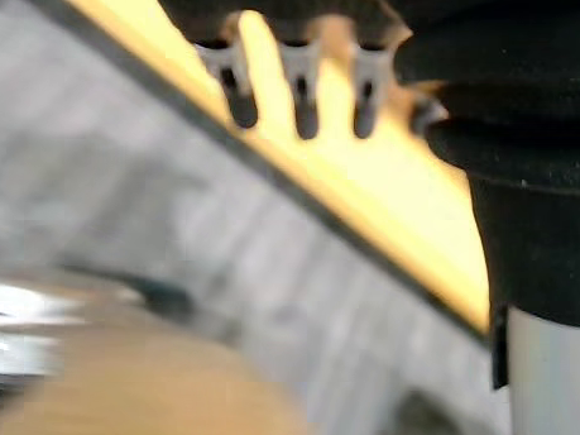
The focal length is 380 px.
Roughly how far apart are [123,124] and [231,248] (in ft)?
0.747

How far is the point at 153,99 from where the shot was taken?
1.850 feet

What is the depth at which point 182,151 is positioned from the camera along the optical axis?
57.1 cm

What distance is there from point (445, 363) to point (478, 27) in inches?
30.89

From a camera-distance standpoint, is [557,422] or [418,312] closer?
[557,422]

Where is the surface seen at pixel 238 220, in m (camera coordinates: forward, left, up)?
(0.588, 0.077, -0.005)

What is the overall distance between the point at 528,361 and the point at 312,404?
1.913ft

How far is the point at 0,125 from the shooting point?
0.480 meters

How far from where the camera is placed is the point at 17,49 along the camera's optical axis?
0.501 m

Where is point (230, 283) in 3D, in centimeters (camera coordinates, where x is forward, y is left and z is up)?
(56.6, 8.5, -9.8)

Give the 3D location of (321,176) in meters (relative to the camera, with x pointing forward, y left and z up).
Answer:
(0.455, -0.039, 0.049)

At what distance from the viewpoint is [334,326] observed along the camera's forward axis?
0.624m

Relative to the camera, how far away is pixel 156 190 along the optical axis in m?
0.545

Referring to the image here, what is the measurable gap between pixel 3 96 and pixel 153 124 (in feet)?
0.554

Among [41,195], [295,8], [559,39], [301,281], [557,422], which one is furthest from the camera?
[301,281]

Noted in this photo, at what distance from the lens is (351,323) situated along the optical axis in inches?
25.21

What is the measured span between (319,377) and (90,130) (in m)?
0.482

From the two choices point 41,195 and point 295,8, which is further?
point 41,195

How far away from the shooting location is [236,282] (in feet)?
1.869

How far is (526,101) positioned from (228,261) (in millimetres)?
541

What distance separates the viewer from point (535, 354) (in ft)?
0.201

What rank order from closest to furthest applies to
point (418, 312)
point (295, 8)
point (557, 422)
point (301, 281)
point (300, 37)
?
point (557, 422)
point (295, 8)
point (300, 37)
point (301, 281)
point (418, 312)

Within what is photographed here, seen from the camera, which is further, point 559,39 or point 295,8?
point 295,8
